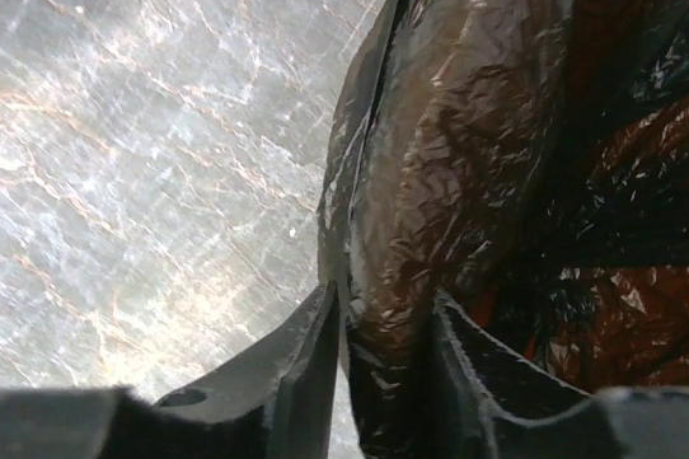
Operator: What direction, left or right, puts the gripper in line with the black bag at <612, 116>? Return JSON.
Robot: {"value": "right"}
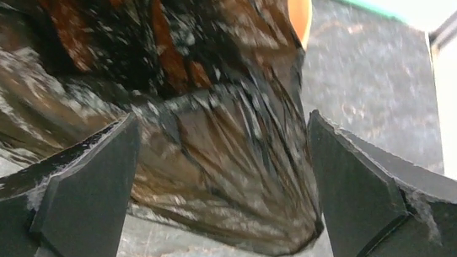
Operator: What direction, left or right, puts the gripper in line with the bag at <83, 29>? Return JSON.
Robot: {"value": "left"}
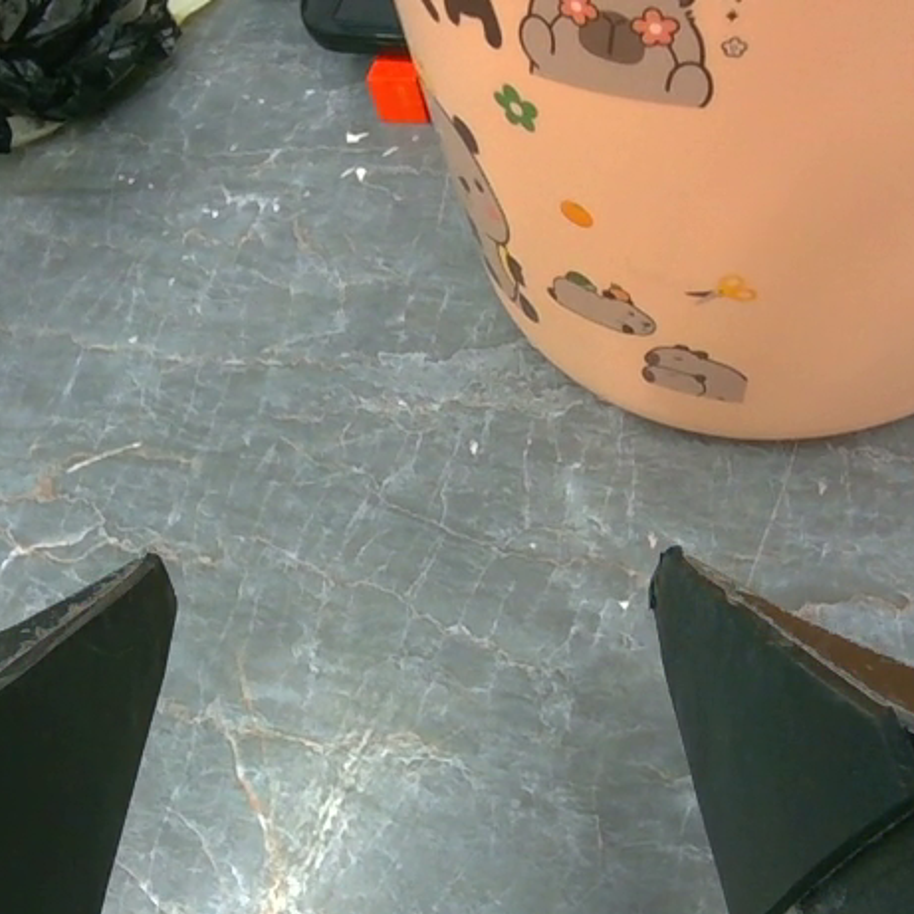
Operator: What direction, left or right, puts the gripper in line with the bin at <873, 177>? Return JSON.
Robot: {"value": "right"}
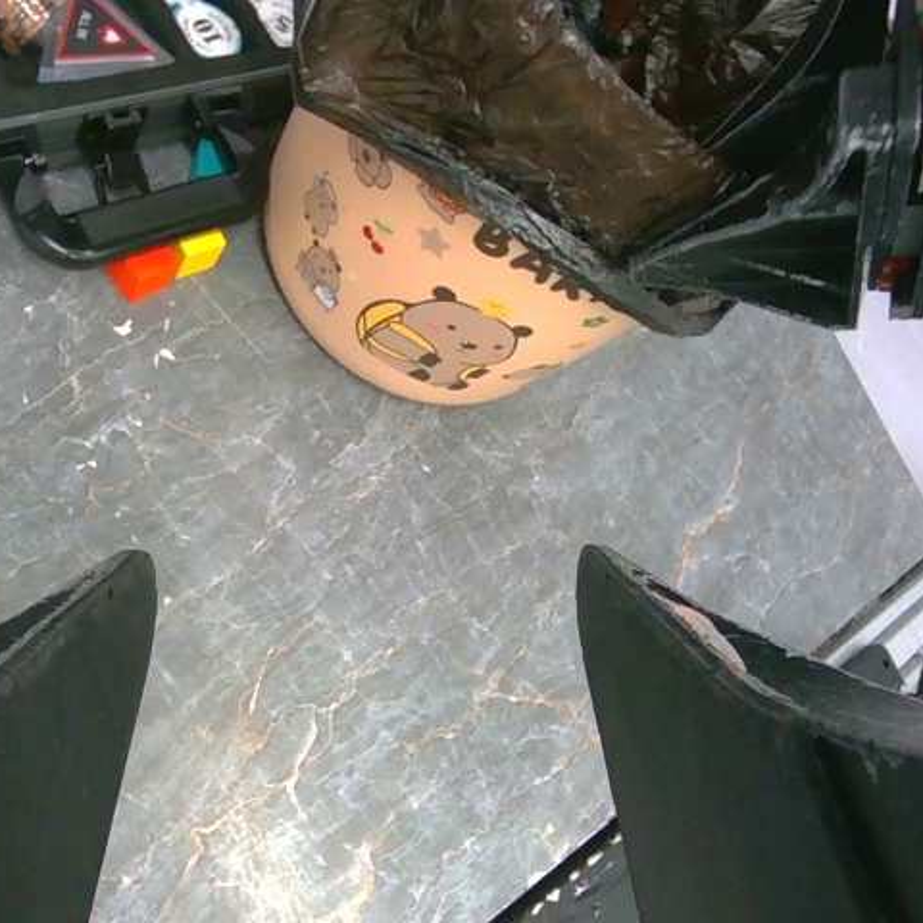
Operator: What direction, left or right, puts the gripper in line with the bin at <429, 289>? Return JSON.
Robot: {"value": "right"}
